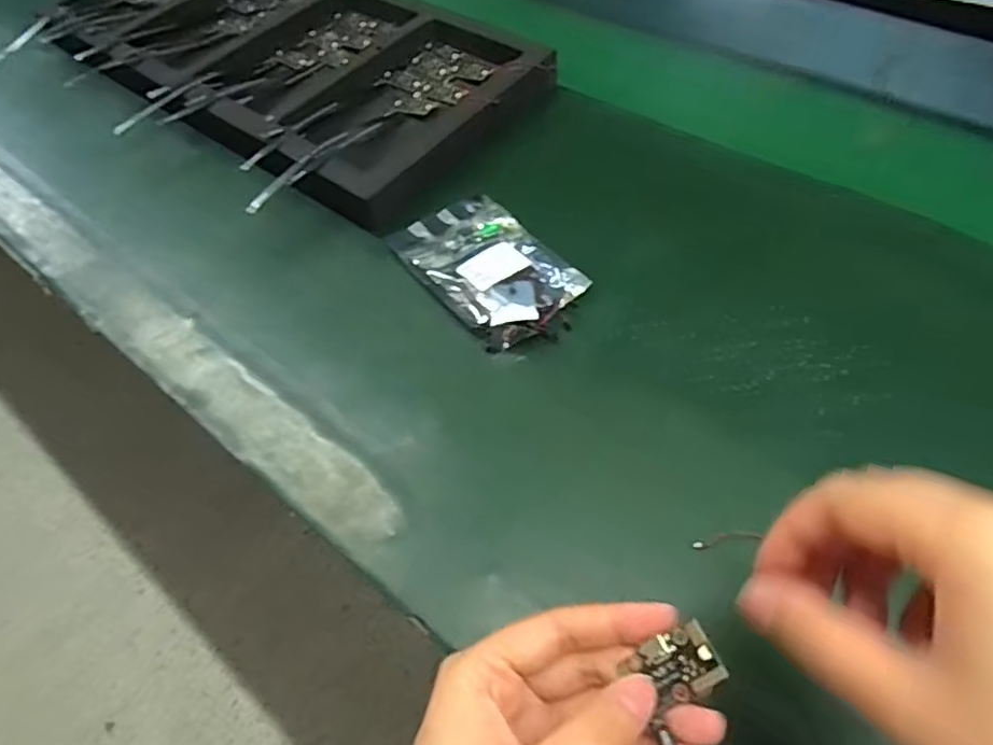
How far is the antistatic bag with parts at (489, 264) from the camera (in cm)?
42.3
